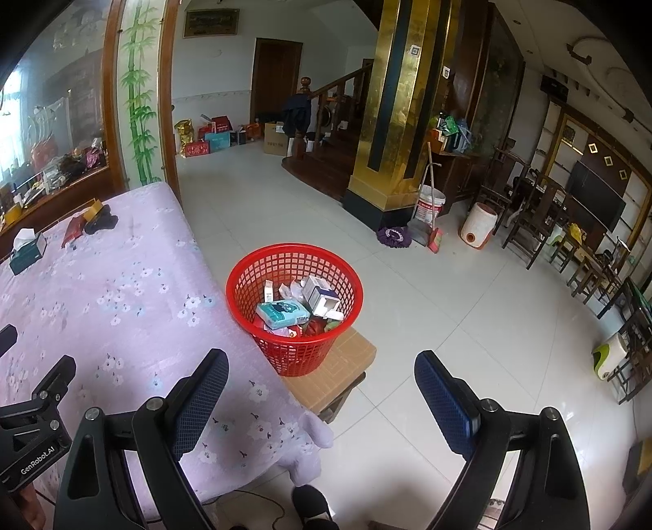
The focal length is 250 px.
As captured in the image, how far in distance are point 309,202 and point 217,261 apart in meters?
1.094

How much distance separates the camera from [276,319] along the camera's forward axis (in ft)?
1.199

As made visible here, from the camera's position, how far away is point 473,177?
9.010ft

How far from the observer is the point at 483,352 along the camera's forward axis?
1.241m

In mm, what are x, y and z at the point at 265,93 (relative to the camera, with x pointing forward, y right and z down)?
(3612, -1046, -3502)

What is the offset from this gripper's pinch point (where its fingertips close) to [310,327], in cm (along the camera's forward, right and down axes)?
(24.9, -1.7, 3.3)

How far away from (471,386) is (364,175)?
5.624 ft

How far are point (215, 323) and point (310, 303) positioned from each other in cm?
15.4

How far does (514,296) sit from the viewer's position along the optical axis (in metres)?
1.661

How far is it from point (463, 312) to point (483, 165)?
2.714 m

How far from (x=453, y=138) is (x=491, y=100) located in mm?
2024

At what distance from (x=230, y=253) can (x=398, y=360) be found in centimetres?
124.8

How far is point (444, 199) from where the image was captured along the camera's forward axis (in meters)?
1.999

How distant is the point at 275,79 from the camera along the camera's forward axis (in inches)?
137.54

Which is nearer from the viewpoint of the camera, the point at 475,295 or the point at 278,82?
the point at 475,295

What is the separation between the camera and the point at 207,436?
21.5cm

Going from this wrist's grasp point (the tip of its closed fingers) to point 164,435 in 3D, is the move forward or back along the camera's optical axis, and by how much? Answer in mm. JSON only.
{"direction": "back", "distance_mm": 74}

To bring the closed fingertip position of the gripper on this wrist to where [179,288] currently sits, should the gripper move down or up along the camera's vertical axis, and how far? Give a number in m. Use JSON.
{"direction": "up", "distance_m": 0.026}

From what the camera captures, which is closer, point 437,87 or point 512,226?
point 437,87

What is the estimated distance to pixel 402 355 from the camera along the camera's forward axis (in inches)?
47.45

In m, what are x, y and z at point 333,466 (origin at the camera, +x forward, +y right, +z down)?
(0.794, 0.047, 0.726)

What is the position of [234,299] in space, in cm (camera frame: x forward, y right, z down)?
(34.7, -12.6, 2.6)

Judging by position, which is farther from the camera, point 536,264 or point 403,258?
point 536,264

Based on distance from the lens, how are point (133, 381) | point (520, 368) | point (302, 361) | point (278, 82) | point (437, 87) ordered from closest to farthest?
1. point (133, 381)
2. point (302, 361)
3. point (520, 368)
4. point (437, 87)
5. point (278, 82)

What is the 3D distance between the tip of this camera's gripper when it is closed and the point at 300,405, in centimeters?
18.7

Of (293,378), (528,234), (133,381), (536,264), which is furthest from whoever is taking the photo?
(528,234)

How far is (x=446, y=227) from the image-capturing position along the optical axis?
232.1cm
